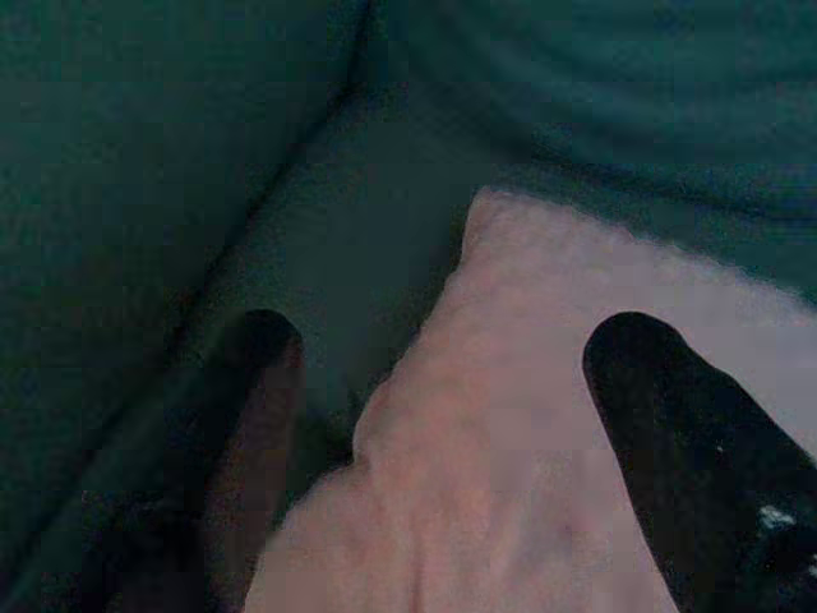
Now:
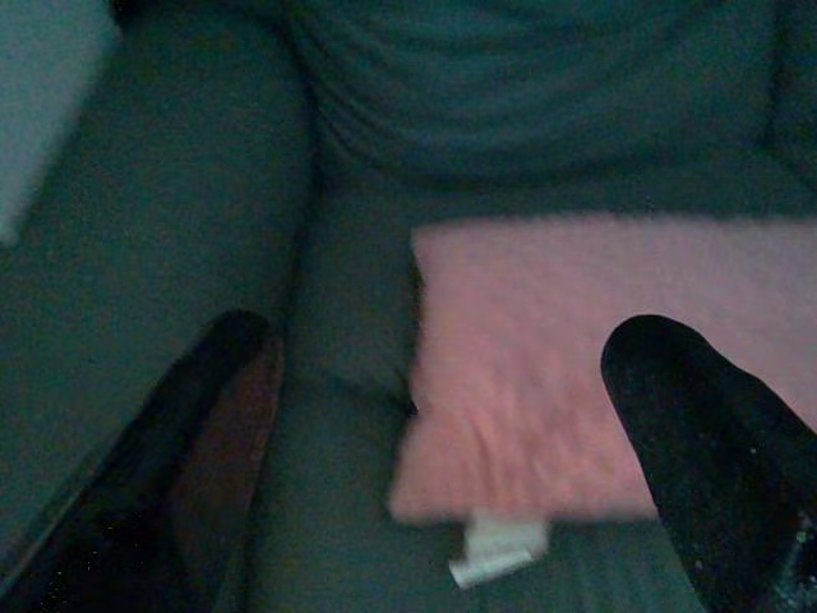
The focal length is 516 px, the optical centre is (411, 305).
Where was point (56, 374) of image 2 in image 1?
out of view
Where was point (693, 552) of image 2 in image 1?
on the gripper
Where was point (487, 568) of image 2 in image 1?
out of view
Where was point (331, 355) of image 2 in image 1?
hidden
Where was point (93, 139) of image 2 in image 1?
out of view
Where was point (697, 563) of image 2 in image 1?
on the gripper
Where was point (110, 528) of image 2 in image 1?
on the gripper
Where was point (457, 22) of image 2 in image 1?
out of view
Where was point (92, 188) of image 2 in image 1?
out of view
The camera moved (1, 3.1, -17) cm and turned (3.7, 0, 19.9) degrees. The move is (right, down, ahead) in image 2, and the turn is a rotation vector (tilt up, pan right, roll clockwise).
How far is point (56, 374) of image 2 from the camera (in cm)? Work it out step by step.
In image 1: out of view, so can't triangulate
Depth ≈ 28.7 cm
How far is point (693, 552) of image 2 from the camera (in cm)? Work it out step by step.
In image 1: it moves with the camera, so can't triangulate
Depth ≈ 7.4 cm
